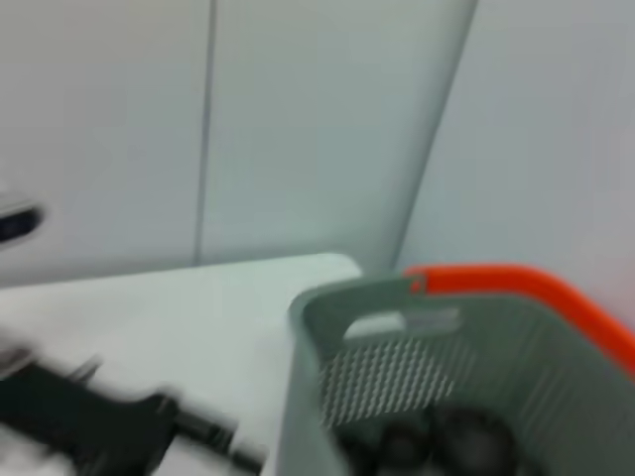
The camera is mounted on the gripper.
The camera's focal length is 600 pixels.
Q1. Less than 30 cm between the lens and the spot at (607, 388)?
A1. No.

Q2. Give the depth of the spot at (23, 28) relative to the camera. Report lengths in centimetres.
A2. 54.2 cm.

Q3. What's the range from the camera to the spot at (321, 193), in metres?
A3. 0.787 m.

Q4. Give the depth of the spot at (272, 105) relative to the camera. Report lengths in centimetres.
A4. 68.2 cm.

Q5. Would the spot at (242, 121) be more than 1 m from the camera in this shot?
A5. No.

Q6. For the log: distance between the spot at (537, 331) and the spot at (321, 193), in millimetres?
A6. 353 mm.

